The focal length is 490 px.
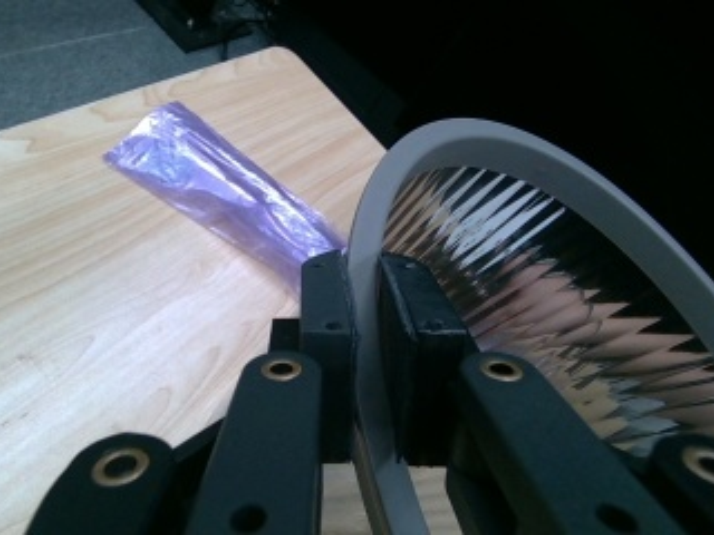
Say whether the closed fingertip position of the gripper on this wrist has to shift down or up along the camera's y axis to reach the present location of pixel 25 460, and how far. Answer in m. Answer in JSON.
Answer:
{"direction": "down", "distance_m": 0.111}

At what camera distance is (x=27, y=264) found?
333 mm

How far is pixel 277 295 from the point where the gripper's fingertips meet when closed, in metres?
0.318

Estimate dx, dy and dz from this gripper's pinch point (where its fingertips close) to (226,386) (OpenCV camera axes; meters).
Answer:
(-0.100, 0.084, 0.249)

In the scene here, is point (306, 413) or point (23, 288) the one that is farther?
point (23, 288)

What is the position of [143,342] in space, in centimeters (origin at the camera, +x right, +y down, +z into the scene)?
(-15.8, 5.5, 34.8)

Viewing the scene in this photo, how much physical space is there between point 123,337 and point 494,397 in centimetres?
33.5

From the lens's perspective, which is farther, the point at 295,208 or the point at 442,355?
the point at 295,208

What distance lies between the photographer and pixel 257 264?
0.430 metres

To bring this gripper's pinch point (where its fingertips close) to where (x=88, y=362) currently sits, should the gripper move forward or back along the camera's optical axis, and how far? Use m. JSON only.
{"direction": "forward", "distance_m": 0.209}

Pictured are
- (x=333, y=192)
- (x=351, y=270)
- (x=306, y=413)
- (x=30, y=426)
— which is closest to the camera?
(x=306, y=413)

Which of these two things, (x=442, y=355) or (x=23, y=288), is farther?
(x=23, y=288)

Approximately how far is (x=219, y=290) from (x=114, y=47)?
127.1 cm

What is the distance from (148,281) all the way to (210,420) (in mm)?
119

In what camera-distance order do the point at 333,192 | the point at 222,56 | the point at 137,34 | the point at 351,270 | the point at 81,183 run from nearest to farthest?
the point at 351,270 → the point at 81,183 → the point at 333,192 → the point at 137,34 → the point at 222,56

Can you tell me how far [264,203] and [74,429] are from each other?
249 mm

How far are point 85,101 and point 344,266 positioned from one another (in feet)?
4.456

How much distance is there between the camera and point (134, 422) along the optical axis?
0.320 metres

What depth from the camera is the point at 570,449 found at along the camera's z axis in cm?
5.8

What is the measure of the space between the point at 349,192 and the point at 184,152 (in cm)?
17.8

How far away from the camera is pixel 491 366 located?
0.247 ft

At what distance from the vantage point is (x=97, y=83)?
1.239 metres

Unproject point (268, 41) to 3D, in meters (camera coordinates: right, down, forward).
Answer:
(-0.306, -0.783, 1.649)

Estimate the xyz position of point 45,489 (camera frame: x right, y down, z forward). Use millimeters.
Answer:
(-189, 135, 278)

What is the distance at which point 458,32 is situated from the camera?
3.919 feet

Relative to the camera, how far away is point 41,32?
1.229 meters

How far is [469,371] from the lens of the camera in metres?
0.074
